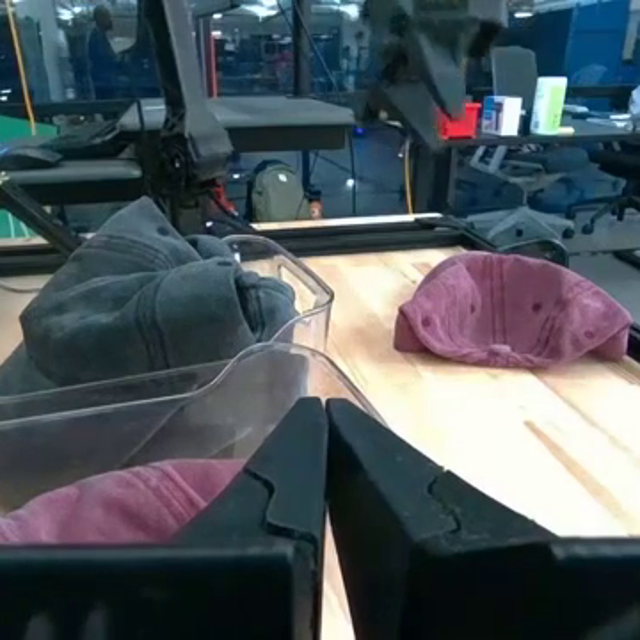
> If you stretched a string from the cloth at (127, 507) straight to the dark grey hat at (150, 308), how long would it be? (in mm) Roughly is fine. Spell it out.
one hundred eleven millimetres
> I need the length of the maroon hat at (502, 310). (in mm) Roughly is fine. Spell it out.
one hundred seventy-eight millimetres
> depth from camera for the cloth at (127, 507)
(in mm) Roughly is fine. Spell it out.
two hundred fifty millimetres
